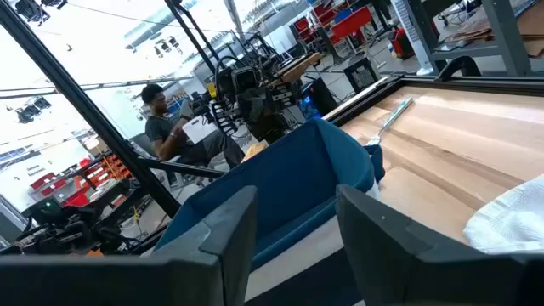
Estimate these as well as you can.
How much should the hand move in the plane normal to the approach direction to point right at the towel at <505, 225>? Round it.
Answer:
21 centimetres right, 10 centimetres down
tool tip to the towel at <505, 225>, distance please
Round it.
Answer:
about 26 centimetres
